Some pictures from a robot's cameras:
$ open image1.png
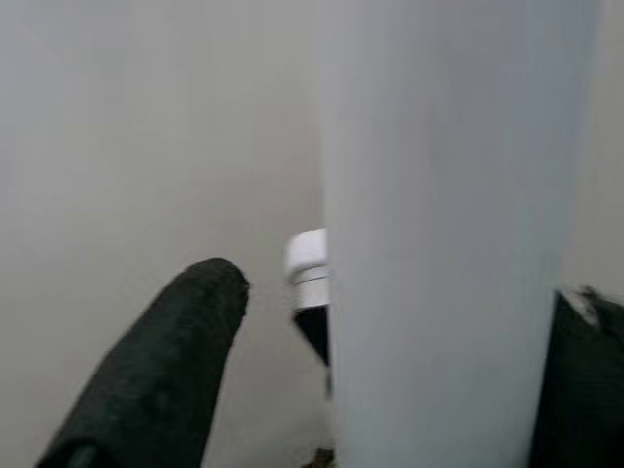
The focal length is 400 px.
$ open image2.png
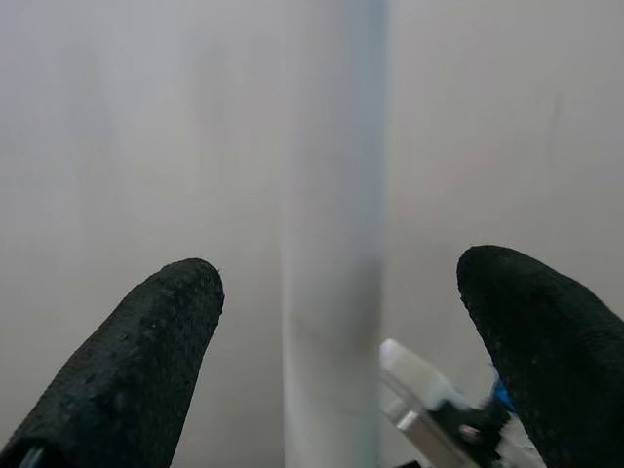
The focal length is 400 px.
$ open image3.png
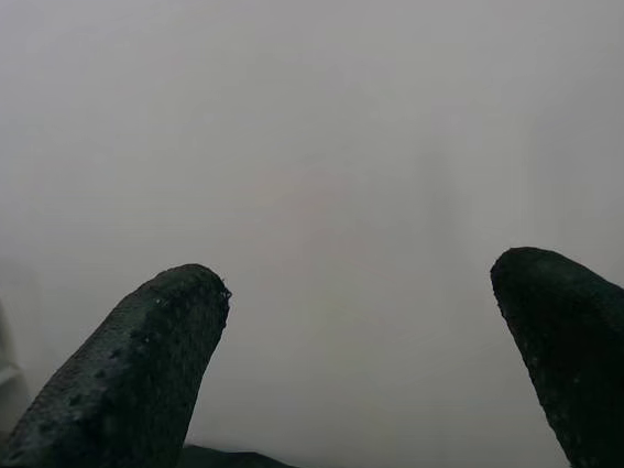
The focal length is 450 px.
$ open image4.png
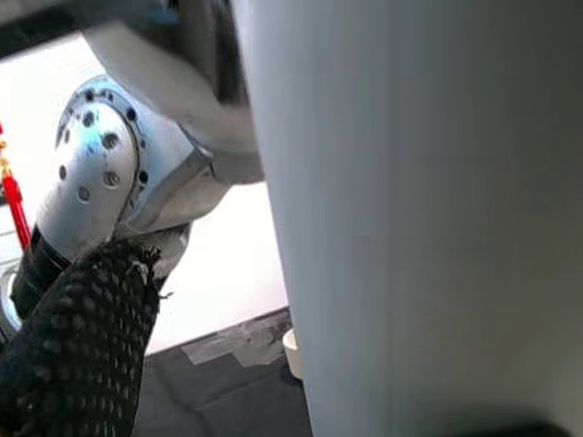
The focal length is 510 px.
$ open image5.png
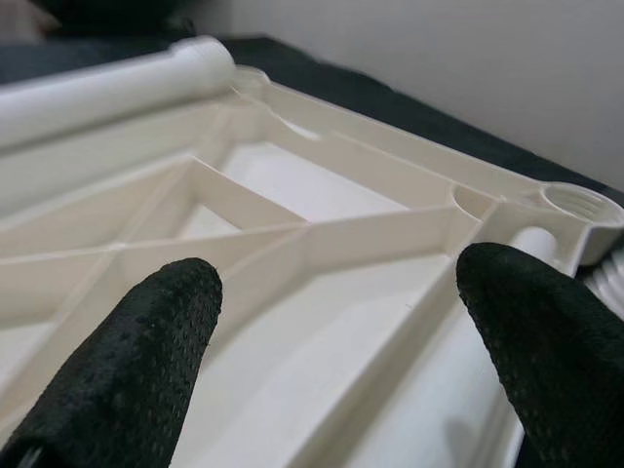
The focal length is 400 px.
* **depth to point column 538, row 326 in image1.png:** 2.5 inches.
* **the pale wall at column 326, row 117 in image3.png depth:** 19.5 inches.
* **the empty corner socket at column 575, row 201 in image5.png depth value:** 9.9 inches.
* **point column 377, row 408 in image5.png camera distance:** 5.6 inches.
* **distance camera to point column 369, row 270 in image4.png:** 2.4 inches.
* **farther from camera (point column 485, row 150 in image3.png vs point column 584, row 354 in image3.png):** Point column 485, row 150 in image3.png.
